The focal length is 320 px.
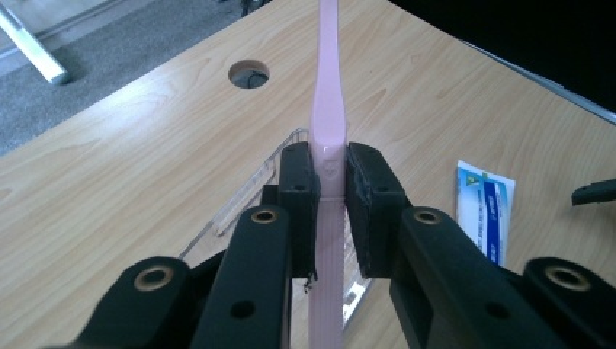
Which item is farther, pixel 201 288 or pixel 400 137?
pixel 400 137

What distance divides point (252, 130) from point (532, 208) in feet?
0.973

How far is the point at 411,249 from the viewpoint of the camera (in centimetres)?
7.1

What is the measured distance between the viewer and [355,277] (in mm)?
269

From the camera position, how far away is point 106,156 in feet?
1.022

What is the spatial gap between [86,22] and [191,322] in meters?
1.643

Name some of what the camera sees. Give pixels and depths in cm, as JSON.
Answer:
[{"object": "pink toothbrush", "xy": [329, 137], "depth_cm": 10.1}]

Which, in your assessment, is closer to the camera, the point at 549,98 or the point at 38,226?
the point at 38,226

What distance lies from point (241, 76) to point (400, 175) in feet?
0.736

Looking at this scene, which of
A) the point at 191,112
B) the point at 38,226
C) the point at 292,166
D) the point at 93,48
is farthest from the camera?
the point at 93,48

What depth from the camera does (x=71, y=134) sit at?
32.1 cm

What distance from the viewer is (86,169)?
303 millimetres

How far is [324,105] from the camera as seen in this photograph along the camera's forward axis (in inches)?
4.17

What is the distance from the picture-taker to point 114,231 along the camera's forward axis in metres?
0.276

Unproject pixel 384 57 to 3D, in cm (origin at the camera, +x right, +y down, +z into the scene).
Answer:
(9.8, -15.1, 40.5)

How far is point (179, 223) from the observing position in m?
0.284

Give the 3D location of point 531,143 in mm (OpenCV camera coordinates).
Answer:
(251, -35, 352)

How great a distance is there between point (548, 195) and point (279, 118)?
0.291 metres
